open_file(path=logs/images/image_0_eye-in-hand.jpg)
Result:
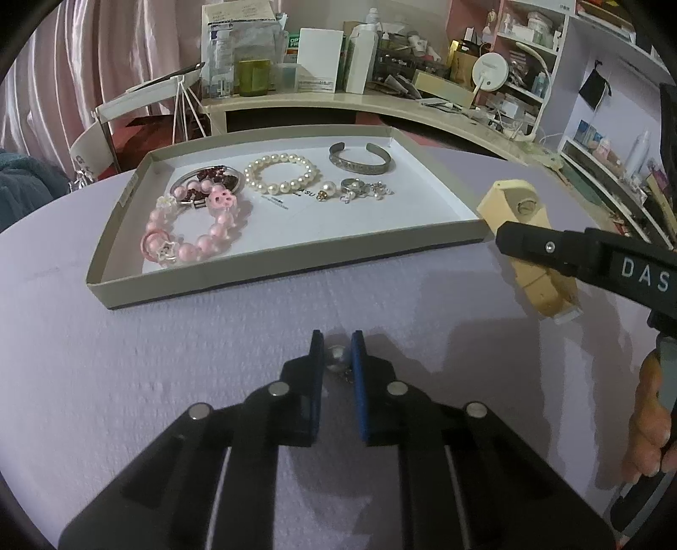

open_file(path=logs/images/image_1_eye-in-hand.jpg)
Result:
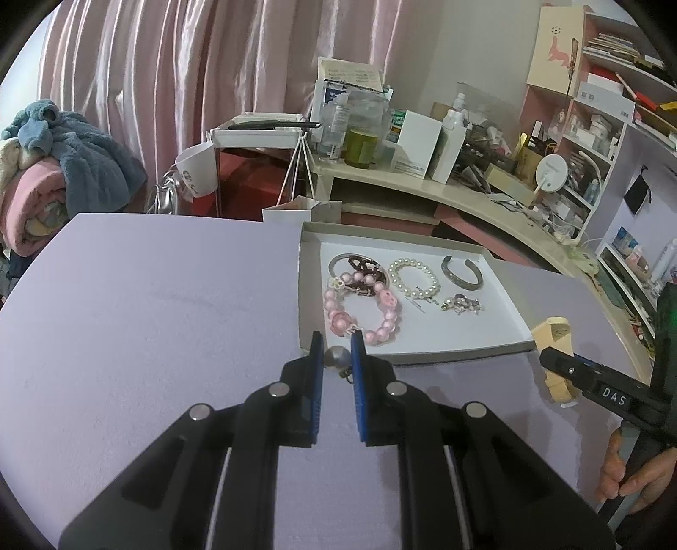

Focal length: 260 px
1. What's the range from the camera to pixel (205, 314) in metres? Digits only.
0.226
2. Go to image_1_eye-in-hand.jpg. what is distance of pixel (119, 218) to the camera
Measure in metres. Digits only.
0.309
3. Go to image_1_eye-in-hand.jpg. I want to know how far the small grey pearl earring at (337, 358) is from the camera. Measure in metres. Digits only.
0.120
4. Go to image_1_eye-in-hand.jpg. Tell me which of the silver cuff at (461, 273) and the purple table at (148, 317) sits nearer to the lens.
purple table
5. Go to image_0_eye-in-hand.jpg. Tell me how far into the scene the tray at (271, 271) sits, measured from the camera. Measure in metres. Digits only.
0.146
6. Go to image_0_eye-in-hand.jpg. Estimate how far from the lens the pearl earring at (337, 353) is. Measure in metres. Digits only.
0.121
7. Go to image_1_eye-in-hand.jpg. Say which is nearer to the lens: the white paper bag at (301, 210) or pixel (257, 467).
pixel (257, 467)
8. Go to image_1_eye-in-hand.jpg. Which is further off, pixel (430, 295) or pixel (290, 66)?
pixel (290, 66)
